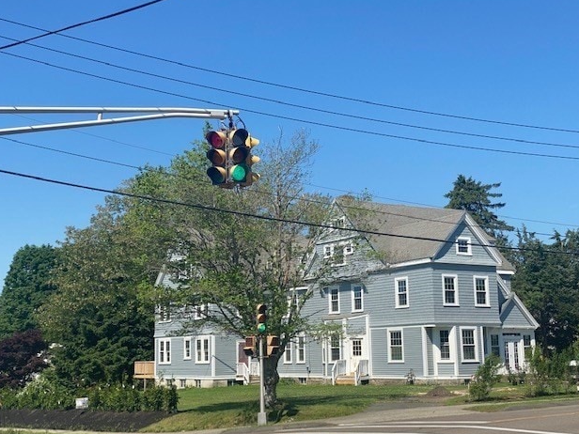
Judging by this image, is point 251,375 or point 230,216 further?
point 251,375

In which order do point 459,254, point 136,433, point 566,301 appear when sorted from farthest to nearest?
point 566,301, point 459,254, point 136,433

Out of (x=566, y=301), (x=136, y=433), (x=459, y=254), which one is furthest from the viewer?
(x=566, y=301)

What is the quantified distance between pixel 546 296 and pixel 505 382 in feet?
56.8

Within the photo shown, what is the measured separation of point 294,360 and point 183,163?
2623 centimetres

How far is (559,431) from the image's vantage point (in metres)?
19.4

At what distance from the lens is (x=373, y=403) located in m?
32.2

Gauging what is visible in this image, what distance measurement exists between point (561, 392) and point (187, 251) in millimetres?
17323

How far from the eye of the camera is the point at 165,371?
193 feet

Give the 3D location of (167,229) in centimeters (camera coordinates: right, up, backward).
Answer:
(-448, -47, -2920)

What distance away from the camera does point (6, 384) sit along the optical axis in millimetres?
57924

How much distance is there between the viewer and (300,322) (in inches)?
1186

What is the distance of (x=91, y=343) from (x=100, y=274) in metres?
5.18

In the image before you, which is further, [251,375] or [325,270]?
[251,375]

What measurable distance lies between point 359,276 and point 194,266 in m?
6.98

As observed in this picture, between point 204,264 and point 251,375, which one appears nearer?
point 204,264

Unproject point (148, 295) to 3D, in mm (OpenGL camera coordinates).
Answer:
(-5107, -2853, -28809)

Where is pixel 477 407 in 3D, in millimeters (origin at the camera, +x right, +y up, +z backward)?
(6807, -6910, -28749)

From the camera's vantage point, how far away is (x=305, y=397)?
36.3m

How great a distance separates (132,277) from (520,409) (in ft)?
53.1

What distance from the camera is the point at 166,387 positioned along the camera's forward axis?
32574mm

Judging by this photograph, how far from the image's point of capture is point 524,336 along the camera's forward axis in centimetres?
4956

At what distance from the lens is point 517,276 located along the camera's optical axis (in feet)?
203
